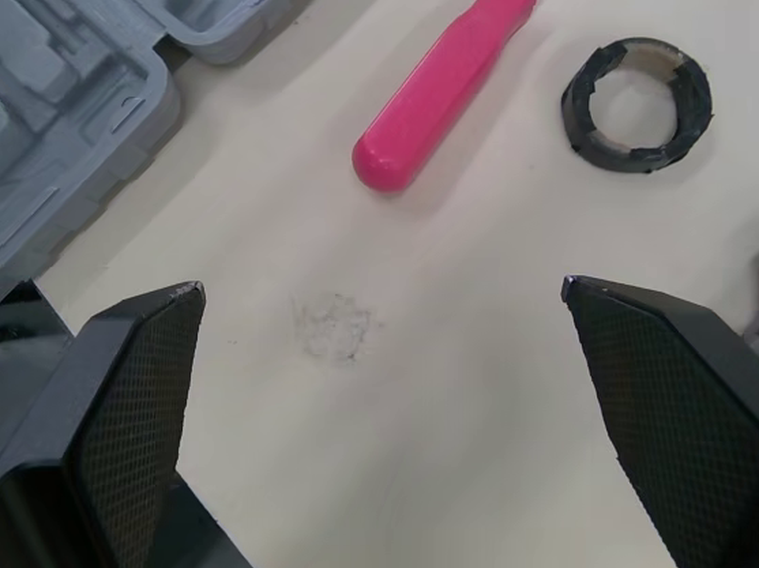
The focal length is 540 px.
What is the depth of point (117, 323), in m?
0.07
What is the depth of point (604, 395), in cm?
8.8
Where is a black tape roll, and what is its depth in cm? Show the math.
Pixel: (654, 57)
Opposite edges: (593, 164), (681, 51)
Size in the image = sqrt((681 - 593)^2 + (164 - 51)^2) = 143 px
True size ≈ 4.4 cm
Depth = focal length * true size / size in the image = 540 * 4.4 / 143 = 16.6 cm
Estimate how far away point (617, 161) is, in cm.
16.7
